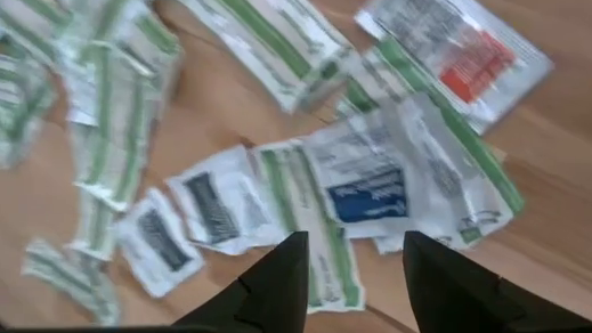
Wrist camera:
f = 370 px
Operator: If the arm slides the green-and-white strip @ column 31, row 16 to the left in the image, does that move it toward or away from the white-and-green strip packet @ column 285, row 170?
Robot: away from
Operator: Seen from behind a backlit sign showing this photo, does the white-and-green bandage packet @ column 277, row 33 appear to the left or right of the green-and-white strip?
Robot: left
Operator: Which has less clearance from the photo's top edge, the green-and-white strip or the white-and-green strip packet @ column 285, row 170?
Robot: the green-and-white strip
